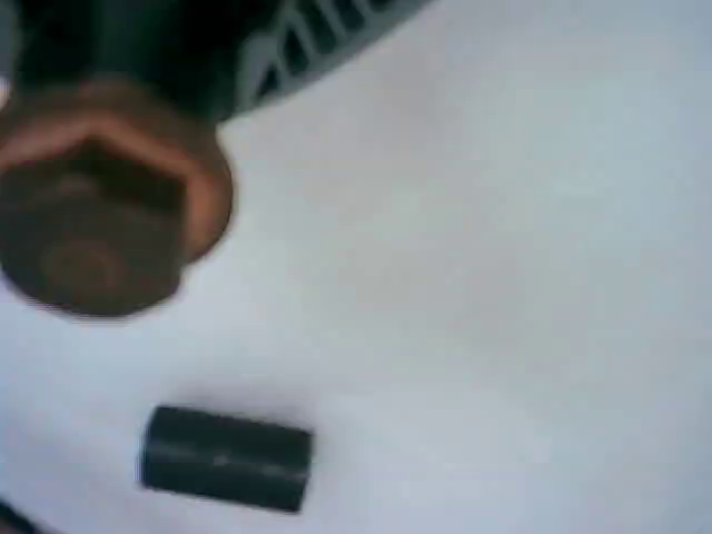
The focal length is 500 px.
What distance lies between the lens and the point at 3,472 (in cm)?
16.1

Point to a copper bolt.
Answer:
[101, 213]

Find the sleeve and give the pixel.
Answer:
[225,458]

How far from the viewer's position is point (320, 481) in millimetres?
181
